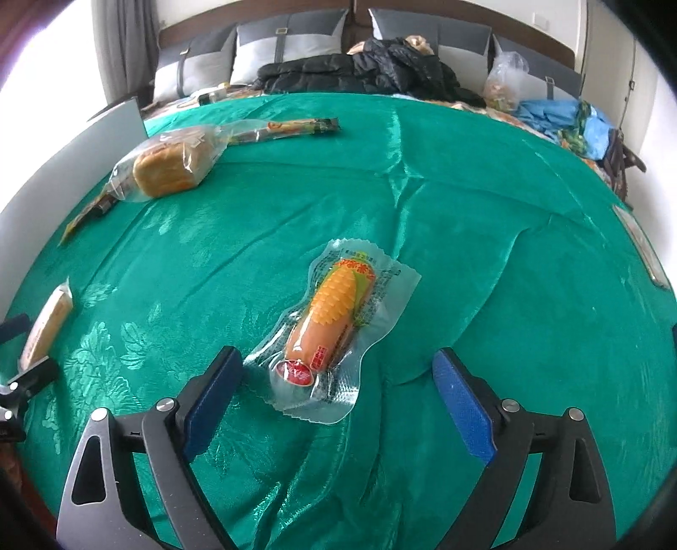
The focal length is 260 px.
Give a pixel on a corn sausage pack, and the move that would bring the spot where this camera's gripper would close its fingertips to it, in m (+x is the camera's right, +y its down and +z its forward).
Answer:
(332, 330), offset (-0.002, -0.015, -0.019)

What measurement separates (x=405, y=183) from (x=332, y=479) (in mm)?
214

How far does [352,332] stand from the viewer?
117mm

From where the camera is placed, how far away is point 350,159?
0.769ft

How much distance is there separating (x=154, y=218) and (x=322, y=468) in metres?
0.231

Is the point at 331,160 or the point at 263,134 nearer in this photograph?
the point at 331,160

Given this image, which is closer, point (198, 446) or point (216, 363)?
point (198, 446)

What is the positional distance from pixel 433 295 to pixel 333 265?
0.058m

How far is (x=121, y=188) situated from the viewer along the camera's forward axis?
18.3 centimetres

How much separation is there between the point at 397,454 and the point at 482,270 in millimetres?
120

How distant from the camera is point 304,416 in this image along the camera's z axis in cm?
10.2

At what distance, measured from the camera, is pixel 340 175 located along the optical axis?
0.705 ft

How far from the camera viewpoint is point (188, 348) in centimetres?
12.0

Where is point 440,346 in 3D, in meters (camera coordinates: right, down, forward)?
(0.052, 0.033, 0.121)

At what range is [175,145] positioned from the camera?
0.587 feet

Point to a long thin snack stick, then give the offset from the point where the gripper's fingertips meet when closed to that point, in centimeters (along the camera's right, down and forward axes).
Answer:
[287,126], offset (-5.6, -21.6, 13.6)

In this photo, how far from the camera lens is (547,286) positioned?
0.141 m

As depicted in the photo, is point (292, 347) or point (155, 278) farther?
point (155, 278)

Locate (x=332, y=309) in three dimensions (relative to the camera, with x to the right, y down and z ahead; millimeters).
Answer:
(-1, 12, 114)
